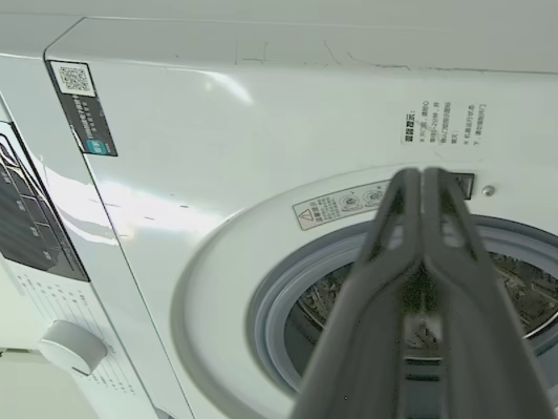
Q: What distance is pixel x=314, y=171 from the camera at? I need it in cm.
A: Around 33.6 centimeters.
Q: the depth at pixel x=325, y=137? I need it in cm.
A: About 31.7 centimeters.
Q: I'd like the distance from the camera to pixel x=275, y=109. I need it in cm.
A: Maybe 31.0 centimeters.
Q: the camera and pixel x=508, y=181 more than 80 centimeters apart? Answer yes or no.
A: no
